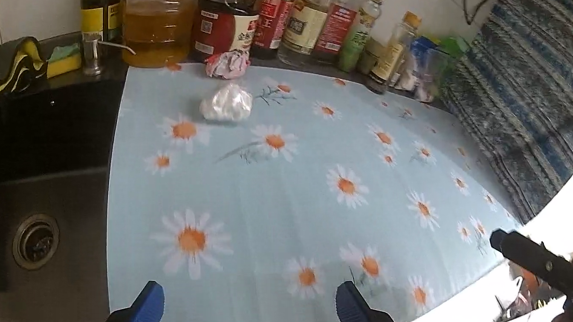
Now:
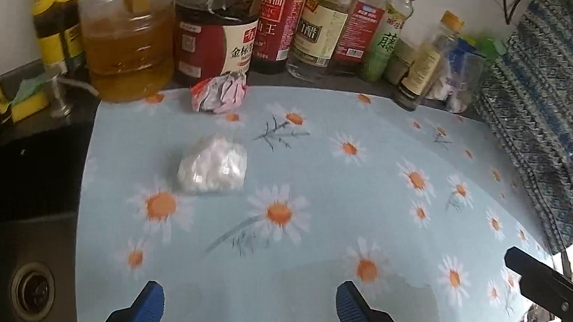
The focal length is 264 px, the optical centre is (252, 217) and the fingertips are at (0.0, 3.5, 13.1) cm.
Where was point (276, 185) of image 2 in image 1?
[272, 125]
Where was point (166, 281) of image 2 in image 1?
[189, 177]
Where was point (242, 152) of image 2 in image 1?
[249, 95]
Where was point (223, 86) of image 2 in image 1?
[232, 58]
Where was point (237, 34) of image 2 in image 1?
[244, 22]
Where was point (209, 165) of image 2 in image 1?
[226, 98]
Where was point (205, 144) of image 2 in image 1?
[223, 86]
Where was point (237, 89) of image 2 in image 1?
[242, 61]
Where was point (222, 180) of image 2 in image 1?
[234, 109]
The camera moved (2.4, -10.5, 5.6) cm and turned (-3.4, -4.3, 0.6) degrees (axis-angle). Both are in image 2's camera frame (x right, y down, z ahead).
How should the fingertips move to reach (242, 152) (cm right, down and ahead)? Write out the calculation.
Same point in image 1: (249, 95)
Lens distortion: too large to triangulate
Estimated depth ≈ 21.7 cm
Right of the camera = (x − centre x) × depth / focal length = (242 − 252) × 21.7 / 264 = -0.8 cm
Down from the camera = (y − centre y) × depth / focal length = (152 − 217) × 21.7 / 264 = -5.3 cm
Offset = (right, down, depth) − fingertips = (-0.8, -5.3, 21.7) − (0.0, 3.5, 13.1) = (-0.8, -8.8, 8.6) cm
If I closed now, would that point be between the fingertips? no
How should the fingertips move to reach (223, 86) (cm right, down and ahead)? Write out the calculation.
Same point in image 1: (232, 58)
Lens distortion: too large to triangulate
Estimated depth ≈ 25.5 cm
Right of the camera ≈ -3.0 cm
Down from the camera ≈ -13.9 cm
Offset = (right, down, depth) − fingertips = (-3.0, -13.9, 25.5) − (0.0, 3.5, 13.1) = (-3.0, -17.4, 12.4) cm
If I closed now, would that point be between the fingertips? no
